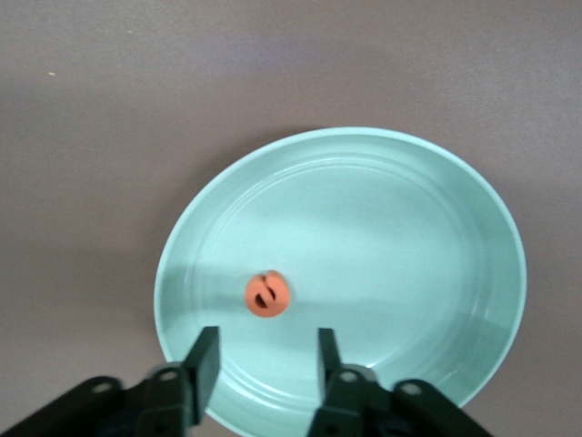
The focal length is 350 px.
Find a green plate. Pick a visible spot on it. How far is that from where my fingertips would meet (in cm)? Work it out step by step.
Where the fingertips would meet: at (270, 348), depth: about 16.4 cm
Green plate: at (395, 248), depth: about 20.0 cm
Forward = object depth - fingertip depth = 20.0 - 16.4 = 3.6 cm
Right of the fingertips: about 6.9 cm
Down from the fingertips: about -4.4 cm
Distance = sqrt(forward^2 + right^2 + down^2) = sqrt(3.6^2 + 6.9^2 + (-4.4)^2) = 8.9 cm
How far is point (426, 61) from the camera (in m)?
0.176
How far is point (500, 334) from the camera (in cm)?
20.0
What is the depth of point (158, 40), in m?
0.168
